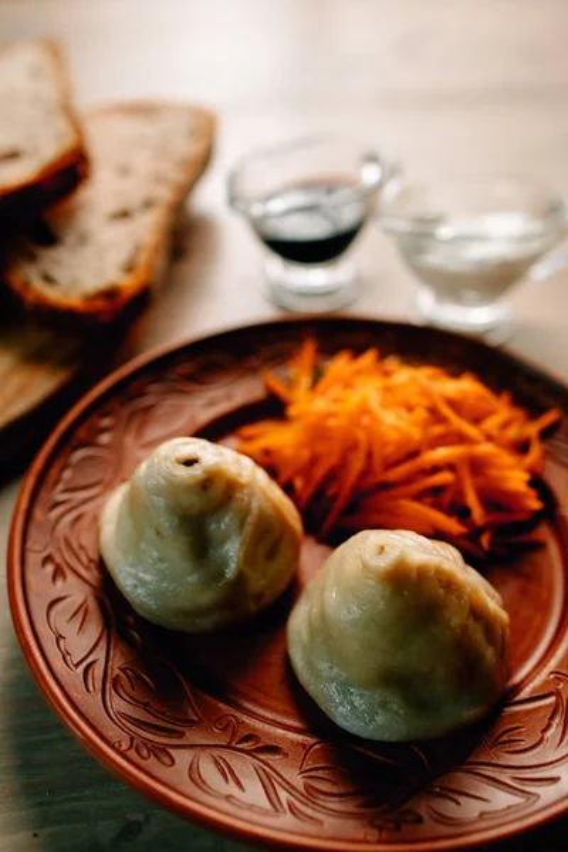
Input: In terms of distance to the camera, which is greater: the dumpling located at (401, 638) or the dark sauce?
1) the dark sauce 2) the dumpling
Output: 1
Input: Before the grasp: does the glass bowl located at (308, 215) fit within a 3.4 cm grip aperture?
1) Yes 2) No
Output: 2
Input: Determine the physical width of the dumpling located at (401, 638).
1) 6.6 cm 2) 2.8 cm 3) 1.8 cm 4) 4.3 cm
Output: 1
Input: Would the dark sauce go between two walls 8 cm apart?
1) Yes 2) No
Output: 1
